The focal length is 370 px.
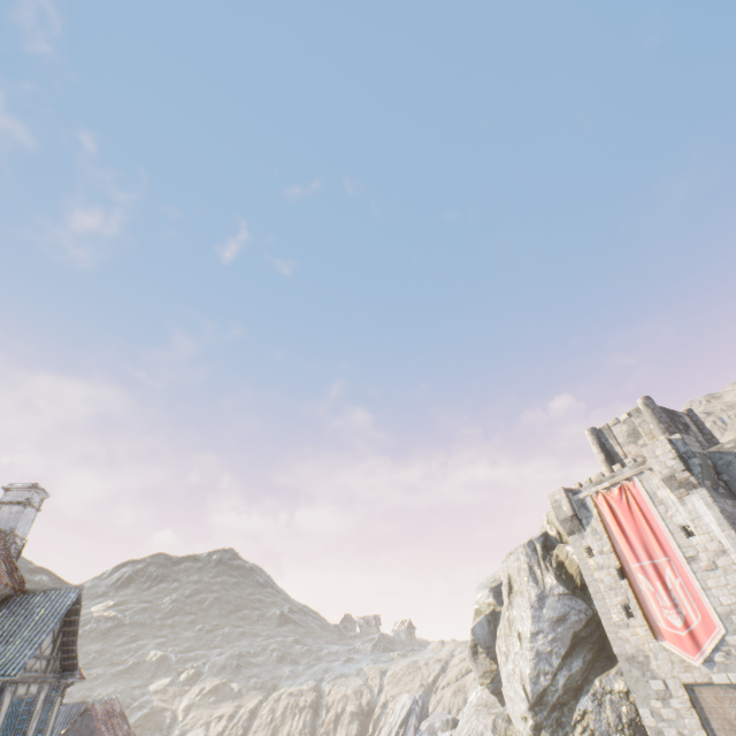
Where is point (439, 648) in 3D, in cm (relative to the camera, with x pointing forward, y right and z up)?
(7544, 1473, -5740)

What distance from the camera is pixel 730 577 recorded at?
17.8 metres

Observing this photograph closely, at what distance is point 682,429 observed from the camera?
2764cm

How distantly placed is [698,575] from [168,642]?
98.0 metres

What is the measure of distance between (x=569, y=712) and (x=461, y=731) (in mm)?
13979

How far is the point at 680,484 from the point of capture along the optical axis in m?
20.2

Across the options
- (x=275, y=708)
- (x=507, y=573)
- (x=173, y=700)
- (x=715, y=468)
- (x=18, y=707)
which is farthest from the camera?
(x=173, y=700)

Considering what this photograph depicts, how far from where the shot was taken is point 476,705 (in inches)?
1323

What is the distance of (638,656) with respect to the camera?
2045 cm

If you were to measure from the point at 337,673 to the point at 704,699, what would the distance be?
65.6 metres

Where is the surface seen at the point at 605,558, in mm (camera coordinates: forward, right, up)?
(23047, 14872, -11920)

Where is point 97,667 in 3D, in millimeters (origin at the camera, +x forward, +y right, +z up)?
(66750, -49124, -54339)

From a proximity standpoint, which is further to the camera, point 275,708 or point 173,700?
point 173,700

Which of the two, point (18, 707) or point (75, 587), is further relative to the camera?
point (75, 587)

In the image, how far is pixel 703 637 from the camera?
18.2m

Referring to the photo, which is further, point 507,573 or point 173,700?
point 173,700

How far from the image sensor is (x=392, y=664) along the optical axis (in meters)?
69.6

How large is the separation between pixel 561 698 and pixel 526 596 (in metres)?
5.80

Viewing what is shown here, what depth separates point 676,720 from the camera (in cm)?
1848

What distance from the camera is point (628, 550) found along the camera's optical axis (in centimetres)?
2170

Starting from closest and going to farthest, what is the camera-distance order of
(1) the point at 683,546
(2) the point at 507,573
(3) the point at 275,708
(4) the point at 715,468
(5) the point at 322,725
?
(1) the point at 683,546 → (4) the point at 715,468 → (2) the point at 507,573 → (5) the point at 322,725 → (3) the point at 275,708

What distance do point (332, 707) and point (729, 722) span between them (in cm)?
5324

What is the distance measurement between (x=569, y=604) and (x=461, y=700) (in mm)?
33385
